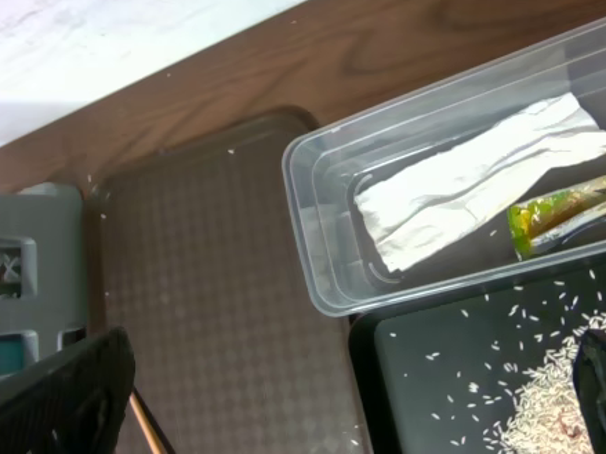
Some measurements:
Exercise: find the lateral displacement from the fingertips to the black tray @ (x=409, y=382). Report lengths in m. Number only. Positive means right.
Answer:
0.050
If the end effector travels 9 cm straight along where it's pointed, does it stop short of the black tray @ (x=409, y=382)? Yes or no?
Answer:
Yes
